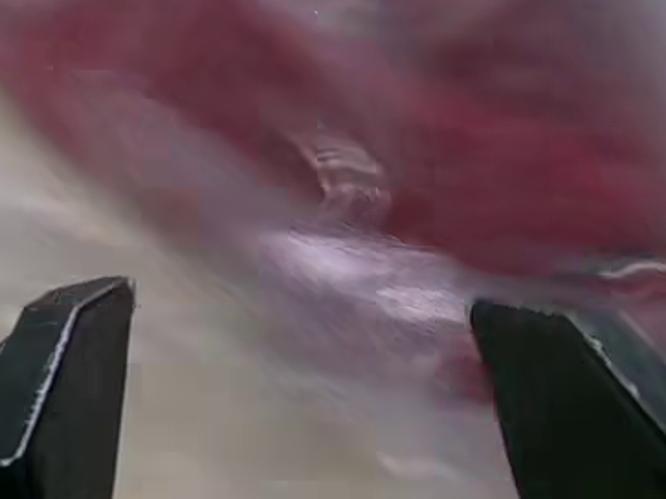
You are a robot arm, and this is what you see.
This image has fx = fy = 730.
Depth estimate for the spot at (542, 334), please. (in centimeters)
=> About 8.6 cm.
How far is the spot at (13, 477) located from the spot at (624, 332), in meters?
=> That's roughly 0.062 m.
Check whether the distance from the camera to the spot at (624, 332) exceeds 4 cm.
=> yes
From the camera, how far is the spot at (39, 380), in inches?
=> Maybe 2.6 in.
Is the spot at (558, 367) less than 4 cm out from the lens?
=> no
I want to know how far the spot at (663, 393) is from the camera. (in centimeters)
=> The depth is 7.1 cm.
